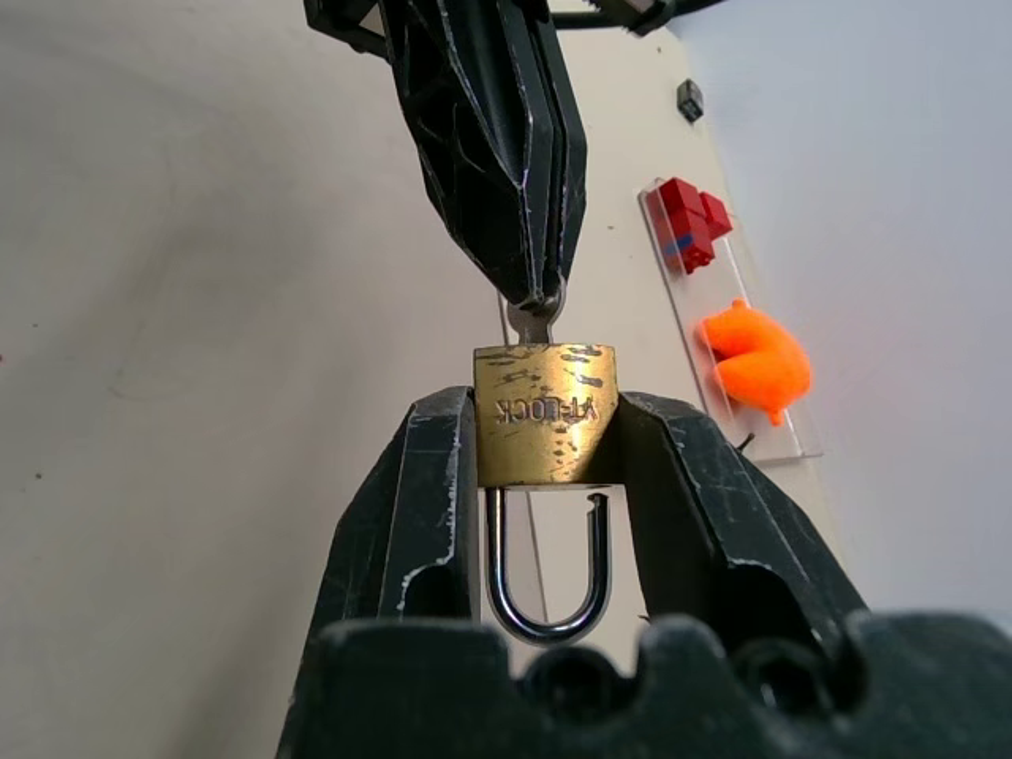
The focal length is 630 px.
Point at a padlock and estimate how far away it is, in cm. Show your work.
Position in the image: (546, 399)
Opposite edges: (544, 344), (549, 484)
Size in pixels = √((549 − 544)² + (484 − 344)²) = 140 px
Real size ≈ 2.3 cm
Depth = focal length × real size ÷ size in pixels = 630 × 2.3 ÷ 140 = 10.3 cm
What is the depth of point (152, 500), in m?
0.19
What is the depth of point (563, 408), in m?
0.10
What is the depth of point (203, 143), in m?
0.24
